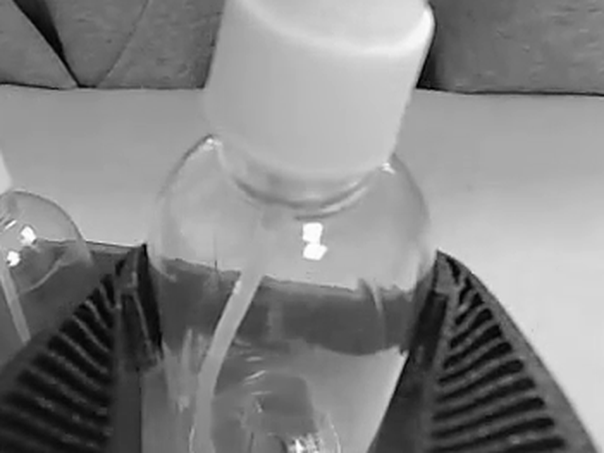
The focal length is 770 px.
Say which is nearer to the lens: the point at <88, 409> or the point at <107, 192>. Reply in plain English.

It looks like the point at <88, 409> is nearer.

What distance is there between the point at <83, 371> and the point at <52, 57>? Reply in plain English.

About 36.4cm.

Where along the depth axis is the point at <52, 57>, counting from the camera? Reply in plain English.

Approximately 43.3cm.

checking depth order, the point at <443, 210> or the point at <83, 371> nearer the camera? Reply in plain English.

Pretty sure it's the point at <83, 371>.

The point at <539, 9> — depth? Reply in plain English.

33.5cm, roughly.

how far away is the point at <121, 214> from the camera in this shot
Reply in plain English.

About 36.5cm from the camera.

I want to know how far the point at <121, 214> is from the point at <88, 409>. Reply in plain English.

Somewhere around 27.3cm.

